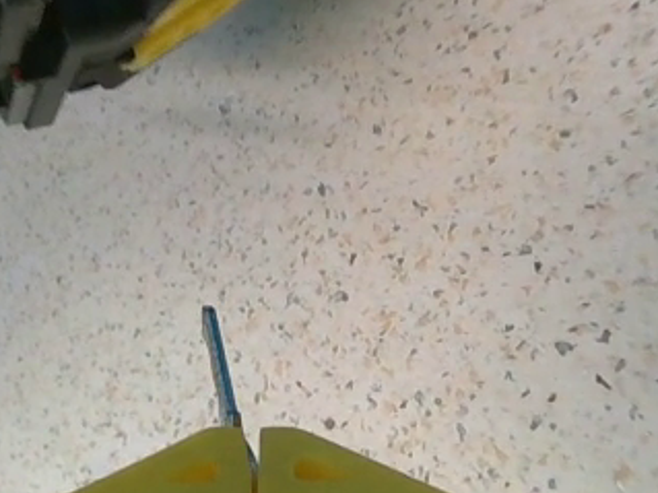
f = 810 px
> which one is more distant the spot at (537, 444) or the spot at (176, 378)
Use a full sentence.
Comparing how far the spot at (537, 444) and the spot at (176, 378) are from the camera, the farther is the spot at (176, 378).
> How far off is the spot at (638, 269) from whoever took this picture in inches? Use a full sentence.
In this image, the depth of the spot at (638, 269) is roughly 7.4 inches.
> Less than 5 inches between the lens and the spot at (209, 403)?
Nope
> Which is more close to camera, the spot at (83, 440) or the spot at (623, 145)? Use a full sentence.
Of the spot at (83, 440) and the spot at (623, 145), the shallower in depth is the spot at (623, 145).
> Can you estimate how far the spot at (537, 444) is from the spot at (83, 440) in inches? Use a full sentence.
The estimated distance from the spot at (537, 444) to the spot at (83, 440) is 7.2 inches.
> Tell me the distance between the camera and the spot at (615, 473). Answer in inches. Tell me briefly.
The spot at (615, 473) is at a depth of 7.1 inches.
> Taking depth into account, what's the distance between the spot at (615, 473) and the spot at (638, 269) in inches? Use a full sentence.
Taking depth into account, the spot at (615, 473) and the spot at (638, 269) are 1.7 inches apart.
